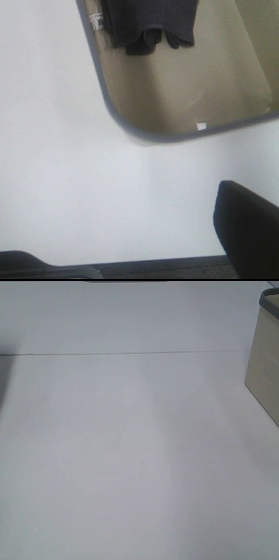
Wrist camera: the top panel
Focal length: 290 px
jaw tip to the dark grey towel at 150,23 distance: 32.3cm
